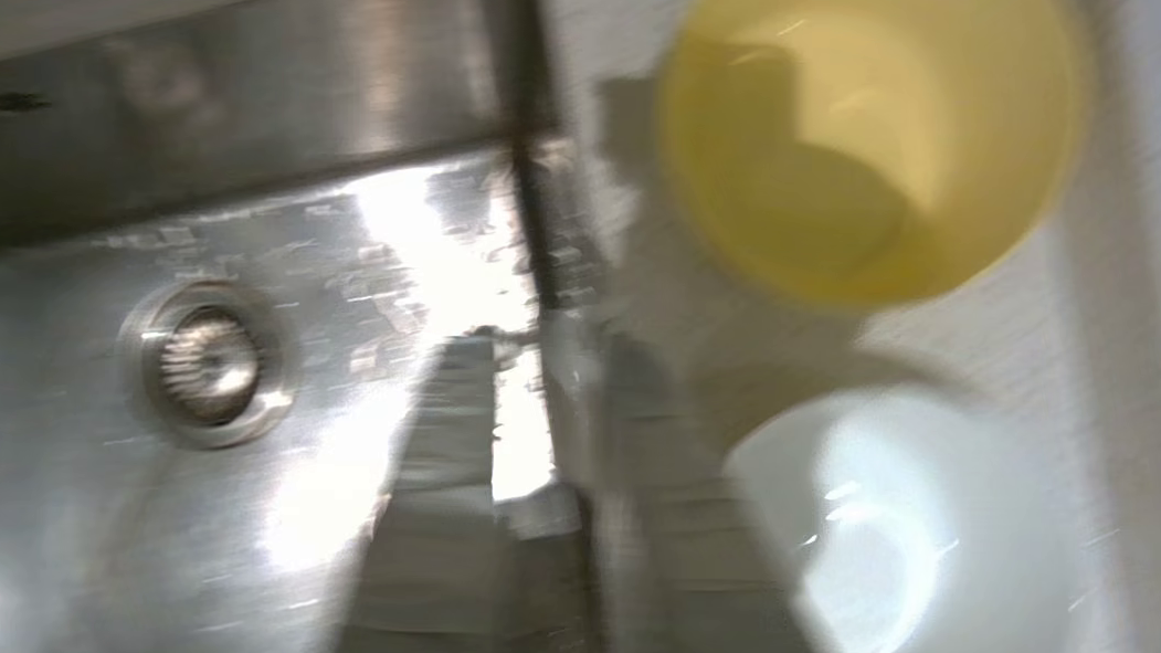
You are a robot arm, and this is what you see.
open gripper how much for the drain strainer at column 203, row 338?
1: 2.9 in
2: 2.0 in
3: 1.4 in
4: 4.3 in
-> 4
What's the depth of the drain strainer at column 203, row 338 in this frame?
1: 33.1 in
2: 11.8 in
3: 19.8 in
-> 3
